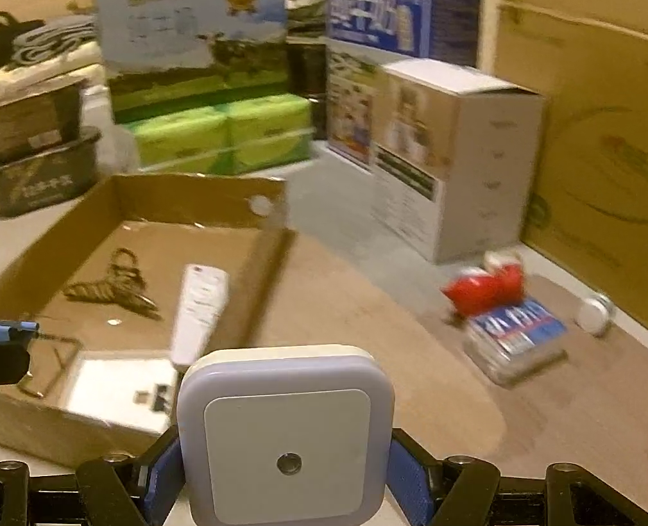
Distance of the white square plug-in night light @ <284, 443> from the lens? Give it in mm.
112
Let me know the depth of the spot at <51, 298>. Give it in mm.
412
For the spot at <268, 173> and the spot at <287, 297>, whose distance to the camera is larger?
spot at <268, 173>
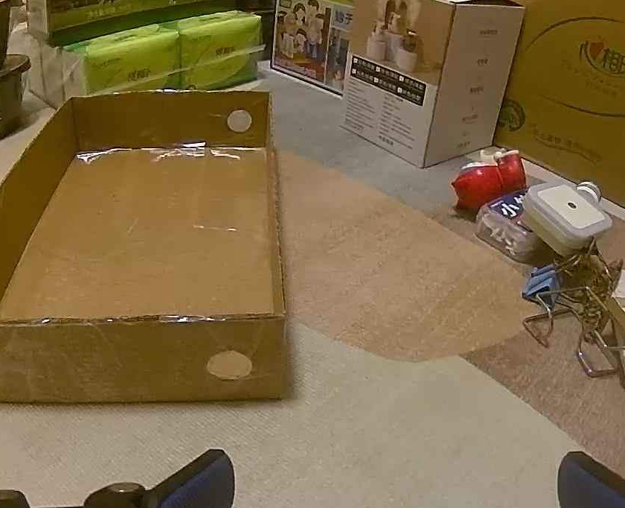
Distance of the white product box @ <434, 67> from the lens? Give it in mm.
508
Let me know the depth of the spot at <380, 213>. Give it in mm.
489
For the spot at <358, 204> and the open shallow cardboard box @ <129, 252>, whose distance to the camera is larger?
spot at <358, 204>
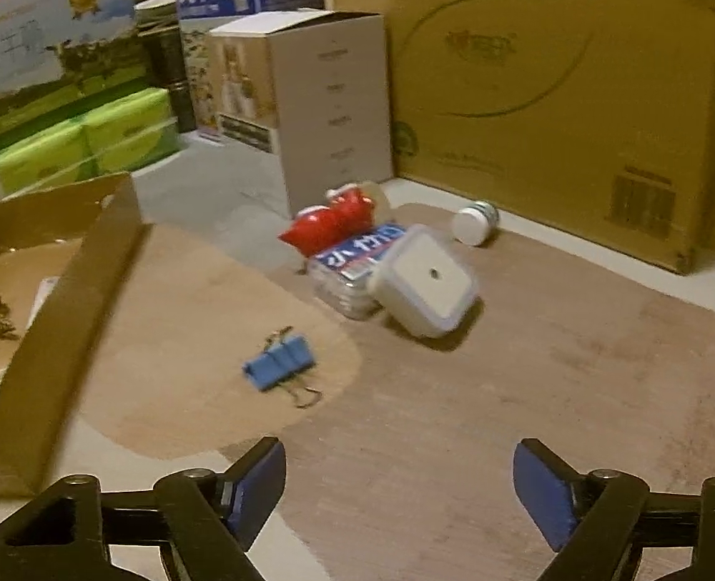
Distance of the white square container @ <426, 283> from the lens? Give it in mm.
337
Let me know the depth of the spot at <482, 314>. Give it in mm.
366
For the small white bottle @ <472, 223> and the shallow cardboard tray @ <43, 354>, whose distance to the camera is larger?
small white bottle
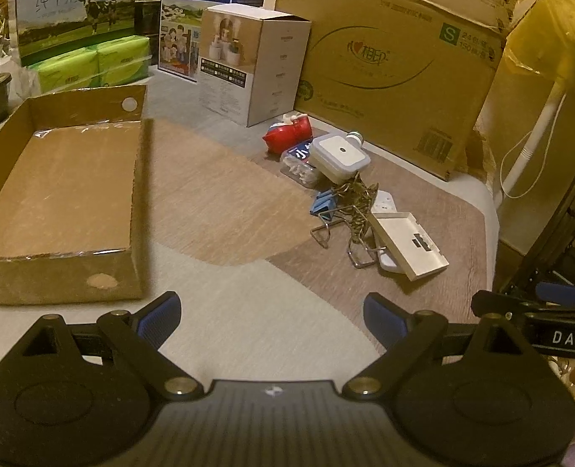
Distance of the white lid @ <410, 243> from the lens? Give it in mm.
341
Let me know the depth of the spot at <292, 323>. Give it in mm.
262
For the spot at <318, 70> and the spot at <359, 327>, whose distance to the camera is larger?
spot at <318, 70>
